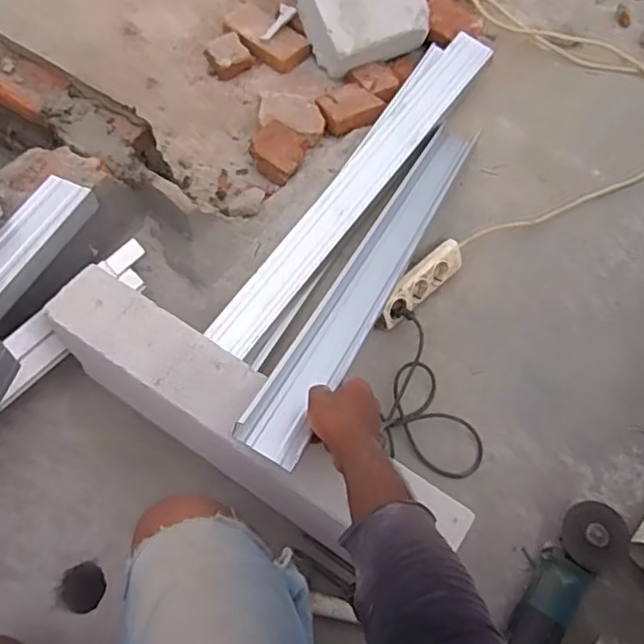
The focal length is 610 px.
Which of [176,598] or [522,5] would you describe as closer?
[176,598]

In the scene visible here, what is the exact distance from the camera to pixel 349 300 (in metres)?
0.85

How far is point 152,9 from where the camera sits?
53.23 inches

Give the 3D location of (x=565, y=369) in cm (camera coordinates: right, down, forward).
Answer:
(38.9, 7.9, 99.0)

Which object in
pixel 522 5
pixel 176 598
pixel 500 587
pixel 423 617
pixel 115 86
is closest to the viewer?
pixel 423 617

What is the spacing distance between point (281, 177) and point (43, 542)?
0.73 meters

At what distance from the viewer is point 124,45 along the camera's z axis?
129.9 centimetres

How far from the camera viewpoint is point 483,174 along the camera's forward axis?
1174mm

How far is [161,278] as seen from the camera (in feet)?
3.34

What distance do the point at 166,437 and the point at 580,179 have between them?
91.9 centimetres

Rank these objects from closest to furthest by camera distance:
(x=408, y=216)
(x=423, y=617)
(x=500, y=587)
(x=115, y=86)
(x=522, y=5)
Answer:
(x=423, y=617), (x=500, y=587), (x=408, y=216), (x=115, y=86), (x=522, y=5)

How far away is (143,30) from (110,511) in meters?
1.01

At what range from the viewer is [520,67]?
1350 mm

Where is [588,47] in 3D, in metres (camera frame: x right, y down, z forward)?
(0.573, -0.591, 1.394)

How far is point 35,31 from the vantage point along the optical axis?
1305mm

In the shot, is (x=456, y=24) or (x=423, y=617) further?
(x=456, y=24)

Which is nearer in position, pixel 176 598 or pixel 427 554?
pixel 427 554

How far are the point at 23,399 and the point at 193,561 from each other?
18.78 inches

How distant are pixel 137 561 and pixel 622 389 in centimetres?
78.1

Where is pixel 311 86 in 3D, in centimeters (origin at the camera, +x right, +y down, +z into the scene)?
(-2.4, -47.5, 127.2)

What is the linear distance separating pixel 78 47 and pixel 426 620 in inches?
51.06

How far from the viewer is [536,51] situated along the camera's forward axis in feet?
4.49

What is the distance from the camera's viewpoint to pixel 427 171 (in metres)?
1.10
